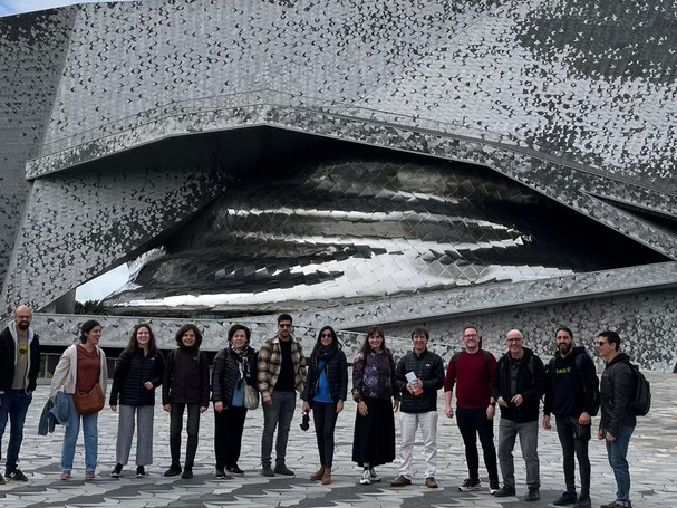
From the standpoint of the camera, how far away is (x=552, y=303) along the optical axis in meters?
34.3

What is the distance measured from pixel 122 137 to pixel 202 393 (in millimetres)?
28204

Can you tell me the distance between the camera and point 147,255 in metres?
48.0

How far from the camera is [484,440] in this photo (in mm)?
10460

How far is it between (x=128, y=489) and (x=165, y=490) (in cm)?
35

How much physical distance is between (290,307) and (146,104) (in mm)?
10438

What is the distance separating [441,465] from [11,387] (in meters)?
5.02

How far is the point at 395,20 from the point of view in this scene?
131 ft

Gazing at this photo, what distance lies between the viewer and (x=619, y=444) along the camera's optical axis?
354 inches

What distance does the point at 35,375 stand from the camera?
10.9 meters

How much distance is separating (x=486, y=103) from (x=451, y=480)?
28.5 metres

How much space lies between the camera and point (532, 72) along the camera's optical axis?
38.5 metres

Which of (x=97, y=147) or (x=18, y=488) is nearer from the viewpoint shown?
(x=18, y=488)

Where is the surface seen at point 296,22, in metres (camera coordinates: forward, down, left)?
(40.97, -8.55, 1.55)

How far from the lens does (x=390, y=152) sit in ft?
127

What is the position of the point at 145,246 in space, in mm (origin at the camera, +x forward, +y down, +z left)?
(41951, -293, 7213)

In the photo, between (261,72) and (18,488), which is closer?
(18,488)

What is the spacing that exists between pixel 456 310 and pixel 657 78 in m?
12.0

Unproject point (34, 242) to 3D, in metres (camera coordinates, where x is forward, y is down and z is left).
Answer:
(40.03, -0.40, 10.79)

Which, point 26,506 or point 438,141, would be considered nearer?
point 26,506

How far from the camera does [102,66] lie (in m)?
41.7
